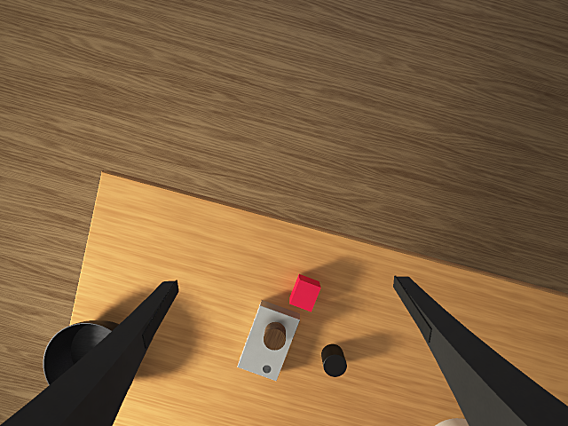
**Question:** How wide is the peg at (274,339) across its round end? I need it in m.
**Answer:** 0.026

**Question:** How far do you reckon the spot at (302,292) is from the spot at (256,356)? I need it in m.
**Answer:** 0.101

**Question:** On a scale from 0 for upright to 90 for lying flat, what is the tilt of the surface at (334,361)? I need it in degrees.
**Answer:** 90

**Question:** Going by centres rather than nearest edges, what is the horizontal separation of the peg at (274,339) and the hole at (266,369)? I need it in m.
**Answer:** 0.050

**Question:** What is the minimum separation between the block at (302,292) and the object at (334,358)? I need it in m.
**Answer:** 0.059

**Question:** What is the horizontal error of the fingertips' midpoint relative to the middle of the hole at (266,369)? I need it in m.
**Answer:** 0.185

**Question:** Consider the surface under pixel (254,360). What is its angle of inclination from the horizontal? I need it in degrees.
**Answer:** 0

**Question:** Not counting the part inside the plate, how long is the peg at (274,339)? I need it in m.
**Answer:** 0.018

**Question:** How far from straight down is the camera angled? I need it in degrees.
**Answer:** 5

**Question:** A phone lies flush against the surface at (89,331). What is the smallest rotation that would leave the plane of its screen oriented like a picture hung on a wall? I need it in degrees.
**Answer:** 90

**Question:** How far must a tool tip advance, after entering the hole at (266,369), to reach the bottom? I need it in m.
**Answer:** 0.007

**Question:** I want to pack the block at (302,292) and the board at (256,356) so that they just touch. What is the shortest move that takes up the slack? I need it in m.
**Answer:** 0.016

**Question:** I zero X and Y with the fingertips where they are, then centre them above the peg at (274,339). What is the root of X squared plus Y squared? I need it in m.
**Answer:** 0.135

